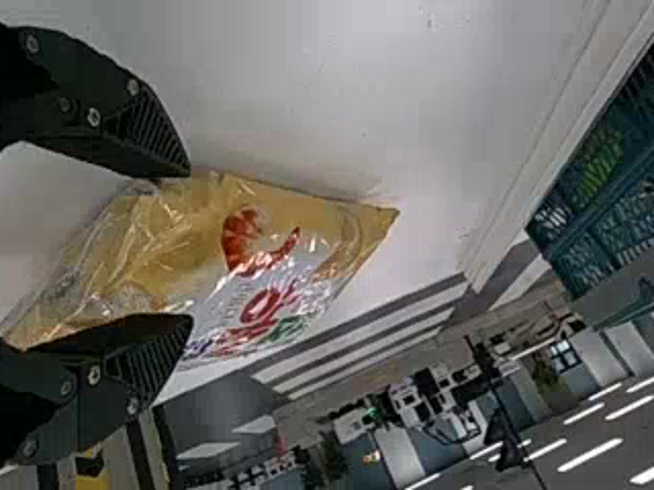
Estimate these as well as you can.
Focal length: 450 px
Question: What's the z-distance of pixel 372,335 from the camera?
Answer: 4.59 m

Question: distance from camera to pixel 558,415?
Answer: 12.51 m

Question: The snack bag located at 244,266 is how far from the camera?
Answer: 0.23 m

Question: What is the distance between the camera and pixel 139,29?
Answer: 0.17 m

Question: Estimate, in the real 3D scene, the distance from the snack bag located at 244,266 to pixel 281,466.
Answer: 14.39 m

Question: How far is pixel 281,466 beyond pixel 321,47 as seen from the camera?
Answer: 12.80 m

